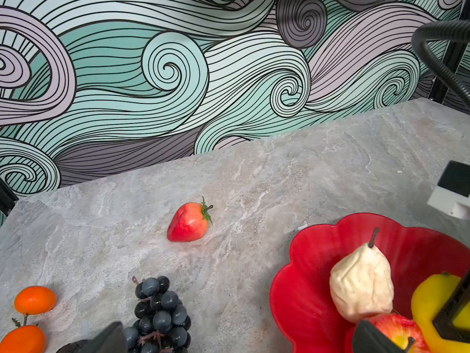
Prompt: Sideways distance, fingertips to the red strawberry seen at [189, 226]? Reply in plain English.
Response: Something like 7.9 cm to the left.

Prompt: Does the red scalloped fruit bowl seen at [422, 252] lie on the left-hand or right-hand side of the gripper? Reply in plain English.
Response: Right, judging by the image.

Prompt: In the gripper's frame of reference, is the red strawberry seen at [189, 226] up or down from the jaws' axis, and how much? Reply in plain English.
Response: For the arm to point straight at the red strawberry seen at [189, 226], its up/down shift in the tool frame is 12.1 cm down.

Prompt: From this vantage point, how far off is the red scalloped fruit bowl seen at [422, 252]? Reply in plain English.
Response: The red scalloped fruit bowl seen at [422, 252] sits about 29.9 cm away.

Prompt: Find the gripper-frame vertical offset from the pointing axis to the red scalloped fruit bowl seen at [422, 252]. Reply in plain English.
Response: In the tool frame, the vertical correction needed to align with the red scalloped fruit bowl seen at [422, 252] is 11.0 cm down.

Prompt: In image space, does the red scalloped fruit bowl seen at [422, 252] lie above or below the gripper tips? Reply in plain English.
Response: In the frame, the red scalloped fruit bowl seen at [422, 252] is above the gripper tips.

